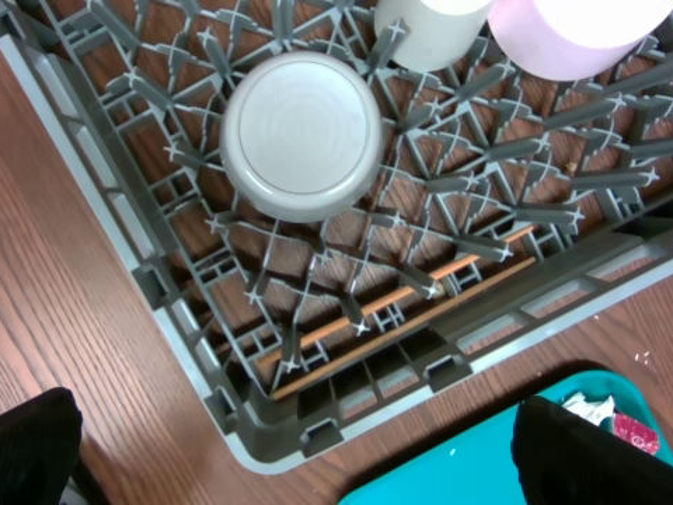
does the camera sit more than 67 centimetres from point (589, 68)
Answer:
no
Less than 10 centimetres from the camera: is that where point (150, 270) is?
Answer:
no
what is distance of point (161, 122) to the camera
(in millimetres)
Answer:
350 millimetres
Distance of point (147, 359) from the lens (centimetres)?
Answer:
38.5 centimetres
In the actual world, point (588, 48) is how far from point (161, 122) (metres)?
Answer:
0.302 metres
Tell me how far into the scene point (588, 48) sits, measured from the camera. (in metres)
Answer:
0.300 metres
